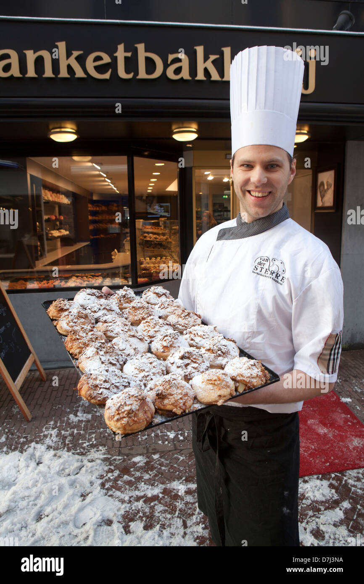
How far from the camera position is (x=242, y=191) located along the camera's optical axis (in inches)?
83.1

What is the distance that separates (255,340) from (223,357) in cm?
23

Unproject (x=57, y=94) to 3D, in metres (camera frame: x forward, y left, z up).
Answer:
(4.86, 1.62, 2.58)

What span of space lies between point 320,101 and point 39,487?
5921 mm

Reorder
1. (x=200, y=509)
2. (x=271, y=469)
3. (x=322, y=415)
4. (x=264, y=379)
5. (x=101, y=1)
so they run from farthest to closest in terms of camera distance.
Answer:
(x=101, y=1) → (x=322, y=415) → (x=200, y=509) → (x=271, y=469) → (x=264, y=379)

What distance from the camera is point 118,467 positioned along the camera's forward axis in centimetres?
373

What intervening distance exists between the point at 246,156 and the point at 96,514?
3.02 metres

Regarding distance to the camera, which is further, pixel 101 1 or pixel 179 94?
pixel 101 1

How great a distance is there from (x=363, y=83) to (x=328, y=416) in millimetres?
4672

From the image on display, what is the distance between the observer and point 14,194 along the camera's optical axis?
6.65 metres

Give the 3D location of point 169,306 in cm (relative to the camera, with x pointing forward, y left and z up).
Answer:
(277, 10, -11)

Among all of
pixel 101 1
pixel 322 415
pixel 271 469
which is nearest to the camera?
pixel 271 469

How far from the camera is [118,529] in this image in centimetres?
298

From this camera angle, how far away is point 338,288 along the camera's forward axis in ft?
6.17

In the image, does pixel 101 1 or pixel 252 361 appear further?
pixel 101 1

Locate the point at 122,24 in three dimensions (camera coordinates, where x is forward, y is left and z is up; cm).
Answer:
(479, 76, 343)

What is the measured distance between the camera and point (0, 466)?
3758 millimetres

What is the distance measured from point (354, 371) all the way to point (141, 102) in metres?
5.08

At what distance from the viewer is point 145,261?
282 inches

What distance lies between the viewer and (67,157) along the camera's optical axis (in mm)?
6539

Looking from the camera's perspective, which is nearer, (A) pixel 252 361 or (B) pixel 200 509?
(A) pixel 252 361

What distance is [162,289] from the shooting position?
3.19m
